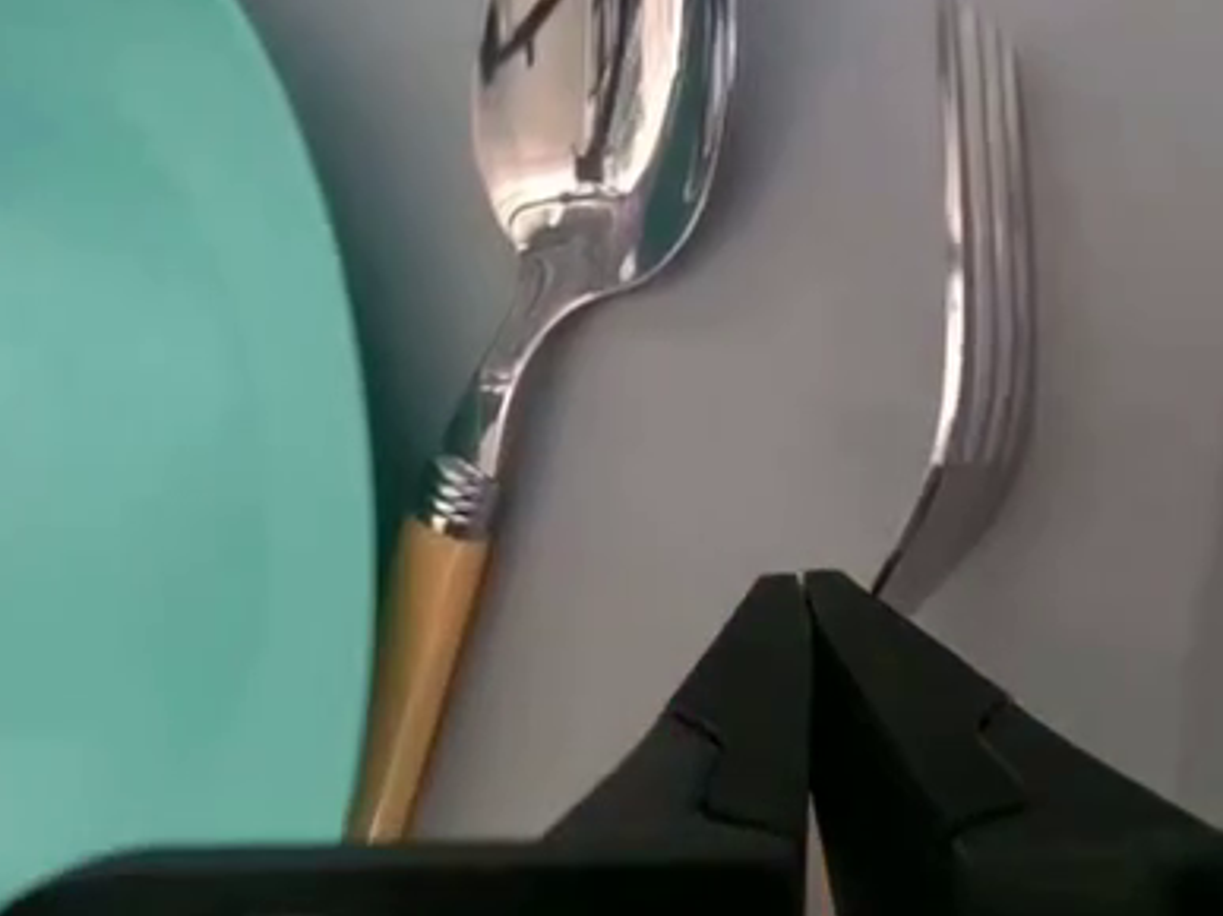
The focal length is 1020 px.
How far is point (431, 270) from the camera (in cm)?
16.0
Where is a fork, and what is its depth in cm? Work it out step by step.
Location: (968, 333)
Edge pixels: (944, 577), (1002, 33)
Span in the image = sqrt((1002 - 944)**2 + (577 - 33)**2) = 547 px
True span ~ 6.4 cm
Depth = focal length * true span / span in the image = 1020 * 6.4 / 547 = 11.9 cm
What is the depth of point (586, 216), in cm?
13.4
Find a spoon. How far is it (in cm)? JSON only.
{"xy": [564, 175], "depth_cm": 13.3}
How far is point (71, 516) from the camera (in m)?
0.204
